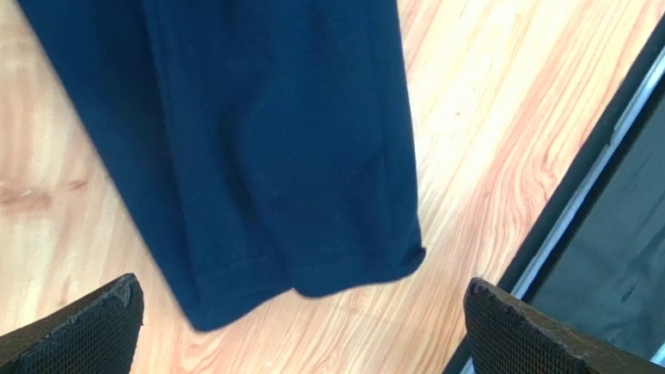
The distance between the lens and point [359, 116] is 293 millimeters.
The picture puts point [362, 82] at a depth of 286 millimeters.
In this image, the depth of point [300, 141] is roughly 293 millimeters.
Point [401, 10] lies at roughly 278 millimeters from the camera.
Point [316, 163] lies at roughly 300 millimeters from the camera.
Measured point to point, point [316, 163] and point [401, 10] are 87 millimeters apart.
